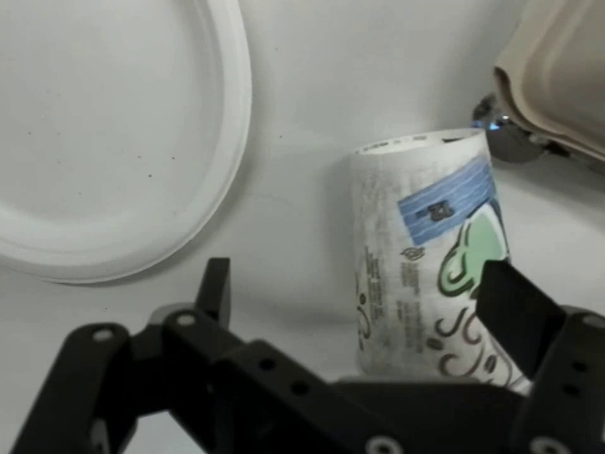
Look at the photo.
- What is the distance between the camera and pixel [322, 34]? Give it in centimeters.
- about 23.0cm
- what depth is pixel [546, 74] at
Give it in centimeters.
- about 18.7cm
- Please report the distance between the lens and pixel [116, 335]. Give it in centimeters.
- about 10.4cm
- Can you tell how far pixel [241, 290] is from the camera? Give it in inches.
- about 11.3in
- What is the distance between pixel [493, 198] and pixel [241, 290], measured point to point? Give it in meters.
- about 0.153m
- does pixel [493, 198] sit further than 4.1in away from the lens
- yes
